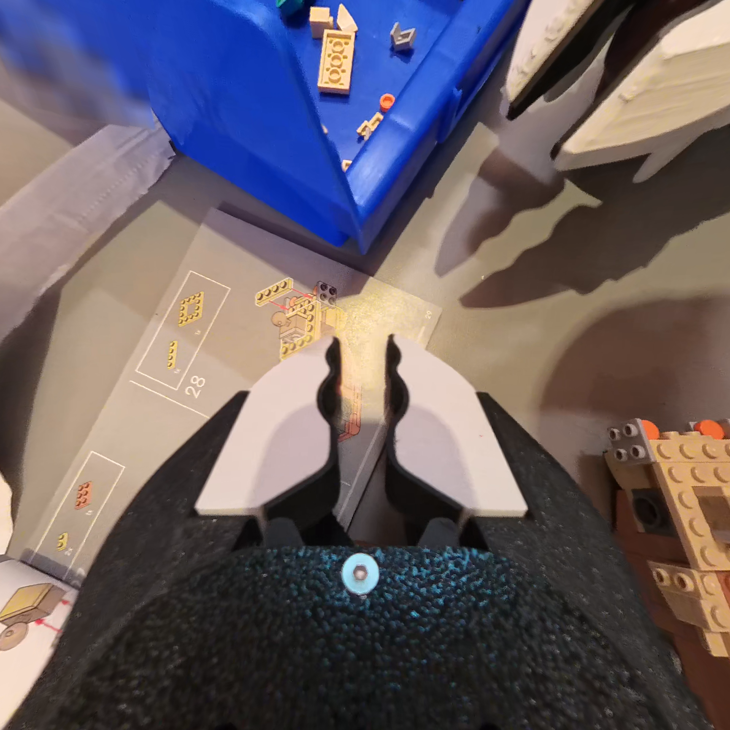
Question: Estimate depth: the point at (108, 476). In metres, please. Roughly is fine. Reply in plain English.
Answer: The depth is 0.14m.

Question: What's the depth to the point at (600, 6)? In metres, please. Roughly is fine. Reply in plain English.
Answer: Approximately 0.06m.

Question: Measure the point at (600, 6) to the point at (638, 201), straight line. In metres, please. Roughly is fine. Reply in plain English.
Answer: Best guess: 0.13m.

